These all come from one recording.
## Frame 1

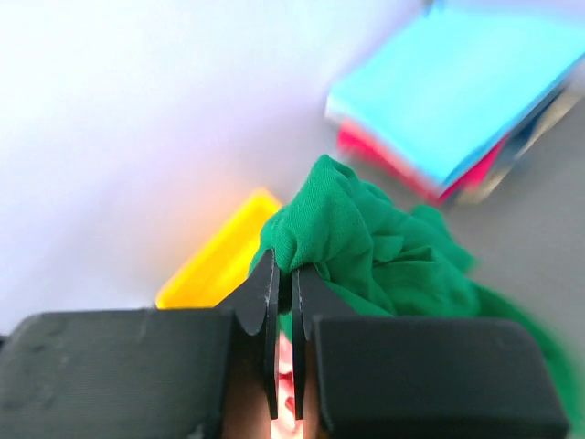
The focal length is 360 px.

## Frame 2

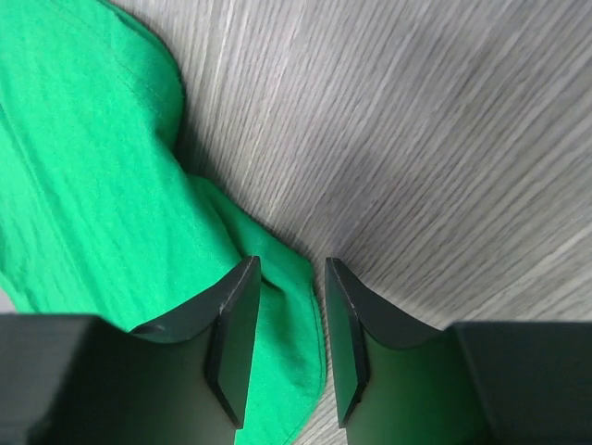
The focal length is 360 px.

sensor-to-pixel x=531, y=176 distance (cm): 9.9
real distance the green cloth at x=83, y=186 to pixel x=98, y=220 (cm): 2.6
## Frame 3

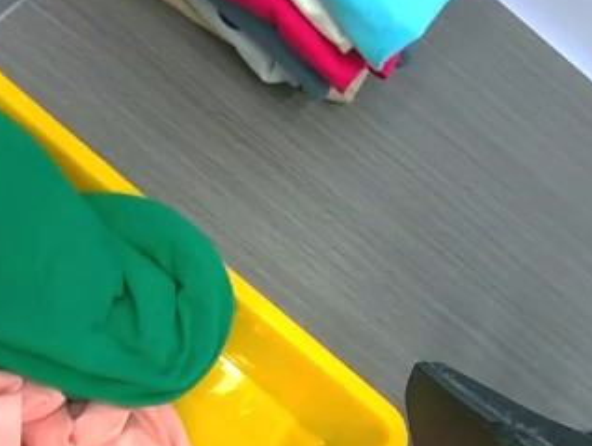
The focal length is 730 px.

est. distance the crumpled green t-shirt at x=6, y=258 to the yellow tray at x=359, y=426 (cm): 20.7
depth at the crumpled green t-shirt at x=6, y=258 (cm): 32.4
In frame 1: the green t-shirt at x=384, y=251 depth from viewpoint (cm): 15.9
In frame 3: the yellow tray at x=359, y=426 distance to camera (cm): 39.8
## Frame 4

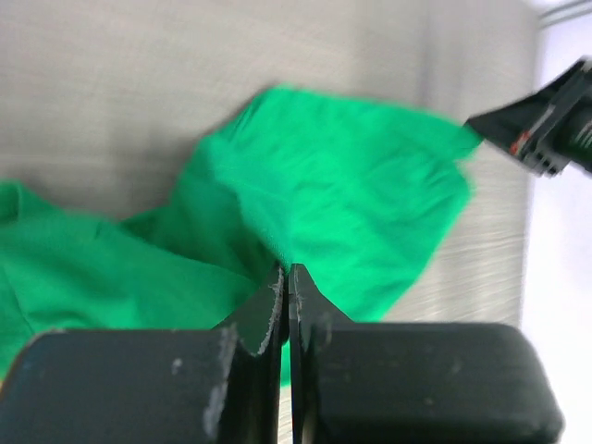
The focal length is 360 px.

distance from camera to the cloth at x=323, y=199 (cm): 35.7
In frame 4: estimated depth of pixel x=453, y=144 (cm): 44.1
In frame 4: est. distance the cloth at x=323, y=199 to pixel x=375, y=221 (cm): 8.4
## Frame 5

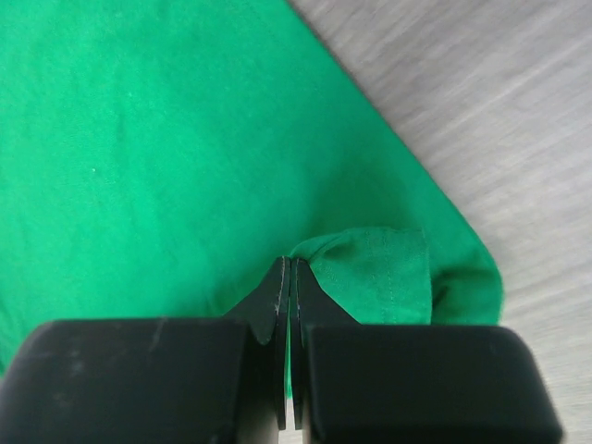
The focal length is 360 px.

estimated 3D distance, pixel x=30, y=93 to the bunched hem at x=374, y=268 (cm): 24.2
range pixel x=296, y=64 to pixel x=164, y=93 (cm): 7.9
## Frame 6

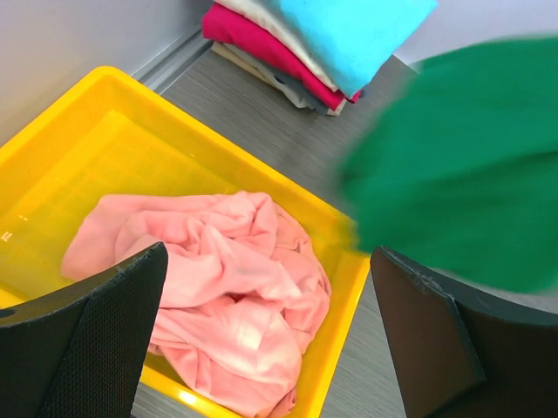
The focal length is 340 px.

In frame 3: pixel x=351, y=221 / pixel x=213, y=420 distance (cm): 17.9
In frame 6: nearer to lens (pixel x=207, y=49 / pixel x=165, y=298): pixel x=165, y=298
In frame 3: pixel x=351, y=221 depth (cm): 51.5
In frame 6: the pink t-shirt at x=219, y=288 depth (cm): 28.9
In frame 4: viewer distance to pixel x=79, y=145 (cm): 23.3
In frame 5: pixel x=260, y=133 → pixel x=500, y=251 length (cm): 12.8
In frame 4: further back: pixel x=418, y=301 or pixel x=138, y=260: pixel x=418, y=301
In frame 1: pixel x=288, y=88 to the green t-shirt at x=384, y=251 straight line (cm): 44.6
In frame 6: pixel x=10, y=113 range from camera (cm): 33.7
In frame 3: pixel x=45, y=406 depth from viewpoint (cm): 31.8
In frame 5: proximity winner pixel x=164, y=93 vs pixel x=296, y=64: pixel x=296, y=64
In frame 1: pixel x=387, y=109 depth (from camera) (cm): 45.7
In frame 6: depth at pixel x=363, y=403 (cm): 39.2
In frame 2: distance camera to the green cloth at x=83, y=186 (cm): 25.5
